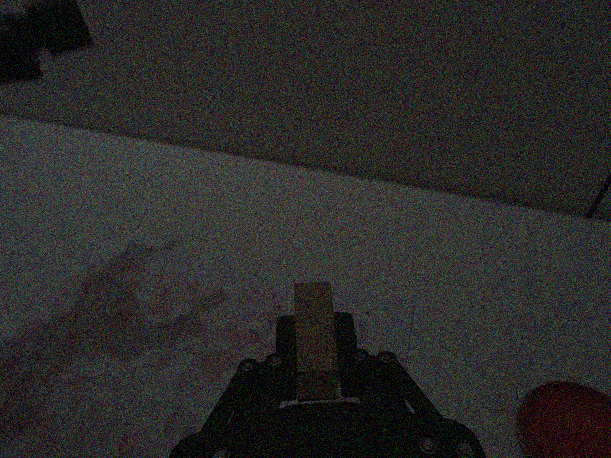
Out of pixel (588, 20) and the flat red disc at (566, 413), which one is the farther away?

pixel (588, 20)

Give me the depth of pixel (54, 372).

around 25.0 centimeters

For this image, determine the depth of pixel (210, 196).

around 37.2 centimeters

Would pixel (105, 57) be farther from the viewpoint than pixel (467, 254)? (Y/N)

Y

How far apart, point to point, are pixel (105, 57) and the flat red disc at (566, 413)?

around 55.7 centimeters

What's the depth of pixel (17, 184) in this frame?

around 40.0 centimeters

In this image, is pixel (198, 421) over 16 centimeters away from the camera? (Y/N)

Y

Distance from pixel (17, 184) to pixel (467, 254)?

around 45.9 centimeters

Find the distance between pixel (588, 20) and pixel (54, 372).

around 46.4 centimeters

